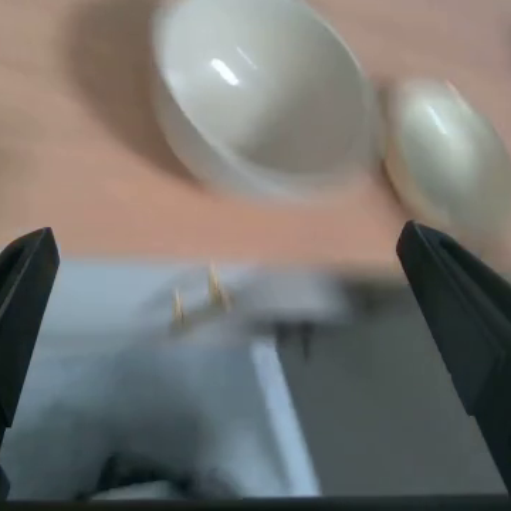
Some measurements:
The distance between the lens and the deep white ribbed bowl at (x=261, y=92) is 12 inches.
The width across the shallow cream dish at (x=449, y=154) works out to 5 inches.
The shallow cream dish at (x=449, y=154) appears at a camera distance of 14 inches.
